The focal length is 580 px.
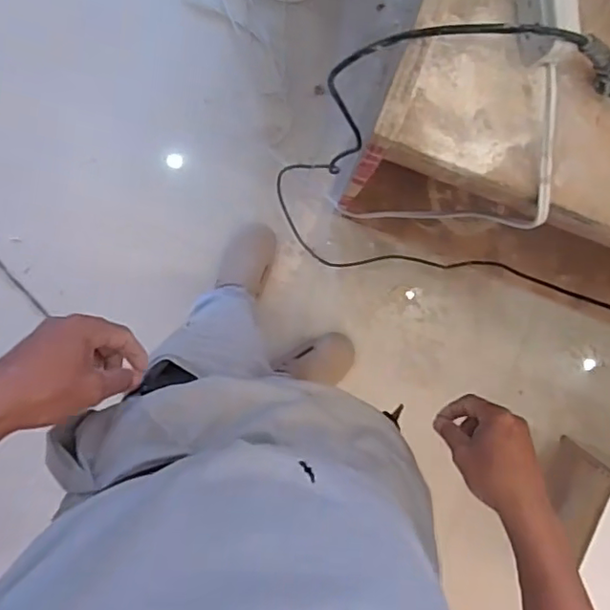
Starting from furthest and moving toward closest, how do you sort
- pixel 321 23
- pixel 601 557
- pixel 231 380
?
1. pixel 321 23
2. pixel 601 557
3. pixel 231 380

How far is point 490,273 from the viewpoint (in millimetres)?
1286

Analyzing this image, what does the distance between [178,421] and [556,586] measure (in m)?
0.309

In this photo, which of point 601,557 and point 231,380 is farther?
point 601,557

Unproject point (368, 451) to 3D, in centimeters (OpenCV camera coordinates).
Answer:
(5.9, 13.2, 54.3)

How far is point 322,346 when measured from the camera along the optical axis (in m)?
1.253

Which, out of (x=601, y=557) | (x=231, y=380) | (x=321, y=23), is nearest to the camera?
(x=231, y=380)

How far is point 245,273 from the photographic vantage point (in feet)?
4.066

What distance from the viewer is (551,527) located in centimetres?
46.6

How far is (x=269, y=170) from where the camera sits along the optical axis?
4.236ft

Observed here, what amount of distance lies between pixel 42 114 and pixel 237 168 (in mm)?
436

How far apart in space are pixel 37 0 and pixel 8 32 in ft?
0.380

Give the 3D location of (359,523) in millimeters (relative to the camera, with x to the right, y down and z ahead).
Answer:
(31, 120, 334)

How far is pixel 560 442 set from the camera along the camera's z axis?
4.383 ft

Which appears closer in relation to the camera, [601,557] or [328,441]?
[328,441]

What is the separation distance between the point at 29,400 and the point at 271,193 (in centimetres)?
94.7

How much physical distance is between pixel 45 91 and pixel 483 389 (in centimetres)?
118.2

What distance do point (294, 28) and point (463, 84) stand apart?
2.990ft

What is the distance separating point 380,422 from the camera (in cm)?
56.6

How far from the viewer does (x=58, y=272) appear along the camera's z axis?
4.258 ft

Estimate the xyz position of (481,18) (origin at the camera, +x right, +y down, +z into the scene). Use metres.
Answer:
(0.136, -0.221, 0.424)

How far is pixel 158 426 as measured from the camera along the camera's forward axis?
1.495 ft
